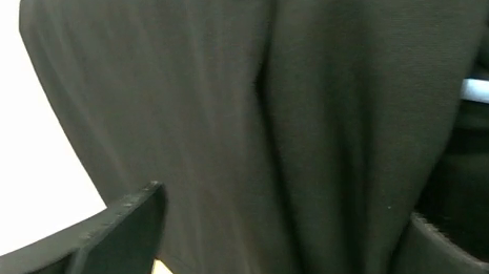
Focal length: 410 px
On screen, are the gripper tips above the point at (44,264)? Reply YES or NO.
YES
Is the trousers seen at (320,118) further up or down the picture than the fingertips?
up
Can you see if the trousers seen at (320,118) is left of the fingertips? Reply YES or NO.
NO
